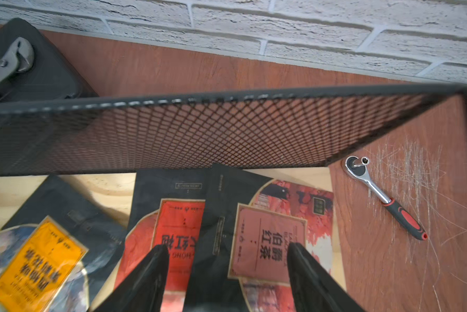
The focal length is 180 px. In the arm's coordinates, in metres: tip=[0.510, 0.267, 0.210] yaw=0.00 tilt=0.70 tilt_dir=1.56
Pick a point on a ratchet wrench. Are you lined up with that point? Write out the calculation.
Ratchet wrench: at (383, 195)
Spot straight below the gripper: (230, 247)
Error right in the picture ≈ 0.244 m
Error up in the picture ≈ 0.035 m
Picture right, in the arm's axes = (cos(yaw), sin(yaw)) = (cos(0.00), sin(0.00)) = (1.000, 0.000)
Picture up, in the arm's axes = (-sin(yaw), cos(yaw)) = (0.000, 1.000)
Move = error right * picture right + error up * picture up = 0.244 * (1.000, 0.000) + 0.035 * (0.000, 1.000) = (0.244, 0.035) m
Goal = tip + move = (0.510, 0.267) + (0.244, 0.035) = (0.754, 0.302) m
Length of the move = sqrt(0.244^2 + 0.035^2) = 0.246 m
Lined up (within 0.02 m)? 0.246 >= 0.02, so no
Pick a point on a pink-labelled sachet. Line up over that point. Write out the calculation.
Pink-labelled sachet: at (269, 236)
Spot straight below the gripper: (230, 247)
Error right in the picture ≈ 0.025 m
Error up in the picture ≈ 0.005 m
Picture right, in the arm's axes = (cos(yaw), sin(yaw)) = (cos(0.00), sin(0.00)) = (1.000, 0.000)
Picture up, in the arm's axes = (-sin(yaw), cos(yaw)) = (0.000, 1.000)
Move = error right * picture right + error up * picture up = 0.025 * (1.000, 0.000) + 0.005 * (0.000, 1.000) = (0.025, 0.005) m
Goal = tip + move = (0.510, 0.267) + (0.025, 0.005) = (0.535, 0.272) m
Length of the move = sqrt(0.025^2 + 0.005^2) = 0.025 m
Lined up before moving (within 0.02 m)? 0.025 >= 0.02, so no
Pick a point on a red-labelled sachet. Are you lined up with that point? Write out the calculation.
Red-labelled sachet: at (176, 223)
Spot straight below the gripper: (230, 247)
Error right in the picture ≈ -0.037 m
Error up in the picture ≈ 0.012 m
Picture right, in the arm's axes = (cos(yaw), sin(yaw)) = (cos(0.00), sin(0.00)) = (1.000, 0.000)
Picture up, in the arm's axes = (-sin(yaw), cos(yaw)) = (0.000, 1.000)
Move = error right * picture right + error up * picture up = -0.037 * (1.000, 0.000) + 0.012 * (0.000, 1.000) = (-0.037, 0.012) m
Goal = tip + move = (0.510, 0.267) + (-0.037, 0.012) = (0.473, 0.279) m
Length of the move = sqrt((-0.037)^2 + 0.012^2) = 0.039 m
Lined up (within 0.02 m)? 0.039 >= 0.02, so no
